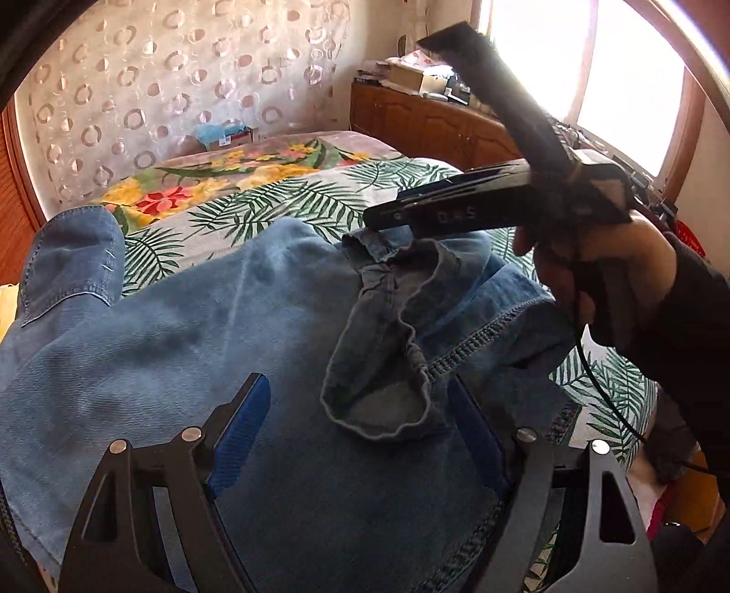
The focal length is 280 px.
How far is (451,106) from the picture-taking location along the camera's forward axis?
116.9cm

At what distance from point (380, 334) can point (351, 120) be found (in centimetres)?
222.9

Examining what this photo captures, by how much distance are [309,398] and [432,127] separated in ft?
5.40

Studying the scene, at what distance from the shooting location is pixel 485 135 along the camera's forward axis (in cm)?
108.3

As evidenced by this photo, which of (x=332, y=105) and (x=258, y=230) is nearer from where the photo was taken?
(x=258, y=230)

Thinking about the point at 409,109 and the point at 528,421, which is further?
the point at 409,109

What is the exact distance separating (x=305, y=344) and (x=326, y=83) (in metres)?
2.11

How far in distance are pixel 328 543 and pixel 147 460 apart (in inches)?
3.04

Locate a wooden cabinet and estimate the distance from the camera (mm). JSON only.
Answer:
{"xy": [424, 123], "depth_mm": 1341}

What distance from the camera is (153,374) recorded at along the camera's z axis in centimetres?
11.1

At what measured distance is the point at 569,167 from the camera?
7.1 centimetres

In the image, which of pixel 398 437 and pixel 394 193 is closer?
pixel 398 437

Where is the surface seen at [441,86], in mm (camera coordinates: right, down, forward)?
(512, -1346, 1278)

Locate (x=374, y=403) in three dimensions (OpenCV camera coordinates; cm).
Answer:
(0.7, 4.3, 12.2)

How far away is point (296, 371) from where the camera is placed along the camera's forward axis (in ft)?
0.42

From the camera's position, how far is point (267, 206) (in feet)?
0.91

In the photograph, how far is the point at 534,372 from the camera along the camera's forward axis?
0.478 ft

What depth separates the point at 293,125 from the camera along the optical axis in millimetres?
1632
